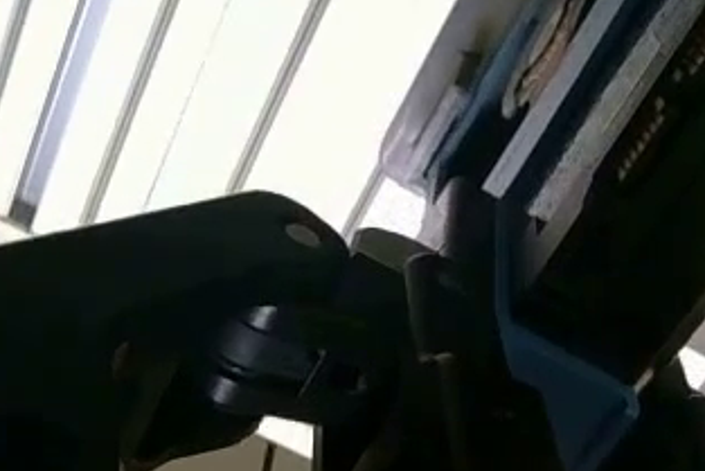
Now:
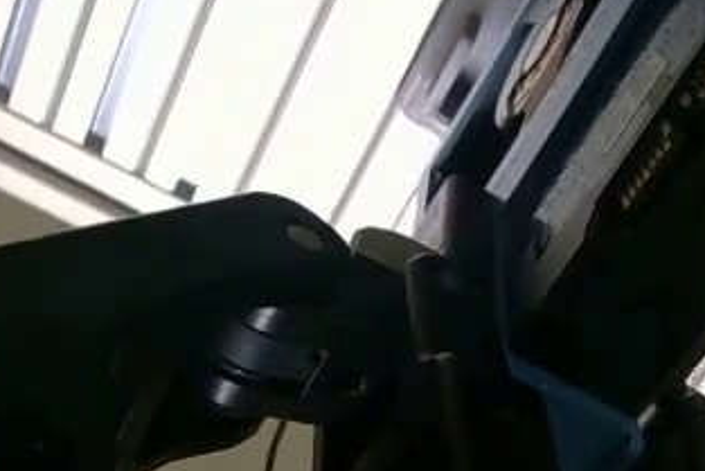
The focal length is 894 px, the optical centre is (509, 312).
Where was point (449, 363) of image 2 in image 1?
on the gripper
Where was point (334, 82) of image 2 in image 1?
[305, 138]
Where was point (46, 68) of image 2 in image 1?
out of view
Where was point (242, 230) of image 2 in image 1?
on the gripper
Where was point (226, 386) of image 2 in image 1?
on the gripper
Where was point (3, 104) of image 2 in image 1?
out of view
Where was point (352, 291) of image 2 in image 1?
on the gripper
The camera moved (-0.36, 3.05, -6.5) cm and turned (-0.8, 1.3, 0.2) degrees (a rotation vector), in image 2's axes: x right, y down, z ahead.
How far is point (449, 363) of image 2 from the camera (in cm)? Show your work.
In image 1: it moves with the camera, so can't triangulate
Estimated depth: about 9.8 cm
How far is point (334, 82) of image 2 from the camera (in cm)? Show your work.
In image 1: (305, 138)
Lens distortion: small
Without the rotation = (305, 138) rotated by (0.8, -1.3, -0.2) degrees = (282, 125)
Shift in x = 282 - 334 = -52 px
Pixels from centre = 282 - 509 = -227 px
Depth = (focal length * move right - pixels from centre * move ahead) / shift = (894 * (-0.36) - (-227) * (-6.5)) / (-52) = (-321.84 - 1475.5) / (-52) = -1797.34 / (-52) = 34.6 cm
